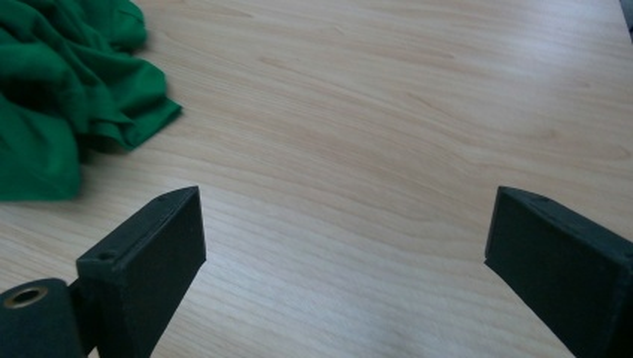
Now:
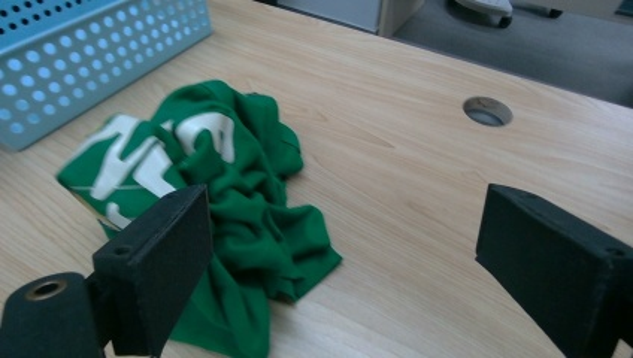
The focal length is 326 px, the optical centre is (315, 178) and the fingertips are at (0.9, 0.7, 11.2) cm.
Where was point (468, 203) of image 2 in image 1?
[321, 52]
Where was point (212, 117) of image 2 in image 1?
out of view
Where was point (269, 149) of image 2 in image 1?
[95, 13]
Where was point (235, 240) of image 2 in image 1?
out of view
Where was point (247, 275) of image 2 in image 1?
[35, 101]
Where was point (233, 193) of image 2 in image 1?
out of view
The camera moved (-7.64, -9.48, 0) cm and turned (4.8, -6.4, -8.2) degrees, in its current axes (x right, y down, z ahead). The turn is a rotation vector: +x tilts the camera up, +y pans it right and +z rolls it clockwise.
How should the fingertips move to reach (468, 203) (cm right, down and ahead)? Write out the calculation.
Match in image 1: (321, 52)
Lens distortion: small
Without the rotation = (321, 52) rotated by (-4.8, 6.4, 8.2) degrees = (373, 86)
Parallax in y = 86 - 203 = -117 px
Pixels from centre = 86 - 178 = -92 px
Depth = (focal length * move down - pixels from centre * move ahead) / parallax = (326 * (-9.48) - (-92) * 0) / (-117) = (-3090.48 - 0) / (-117) = -3090.48 / (-117) = 26.4 cm
Right of the camera = (x - centre x) * depth / focal length = (468 - 315) * 26.4 / 326 = 12.4 cm
Down from the camera = (y - centre y) * depth / focal length = (203 - 178) * 26.4 / 326 = 2.0 cm
From the fingertips = (right, down, depth) - fingertips = (12.4, 2.0, 26.4) - (0.9, 0.7, 11.2) = (11.5, 1.3, 15.2) cm
If I closed now, would that point be between the fingertips? no
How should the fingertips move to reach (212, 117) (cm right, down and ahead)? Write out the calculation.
Match in image 1: out of view, so can't triangulate
Depth by eye: about 16.1 cm
Right of the camera = (x - centre x) * depth / focal length = (212 - 315) * 16.1 / 326 = -5.1 cm
Down from the camera = (y - centre y) * depth / focal length = (117 - 178) * 16.1 / 326 = -3.0 cm
From the fingertips = (right, down, depth) - fingertips = (-5.1, -3.0, 16.1) - (0.9, 0.7, 11.2) = (-6.0, -3.7, 4.9) cm
If I closed now, would that point be between the fingertips? no
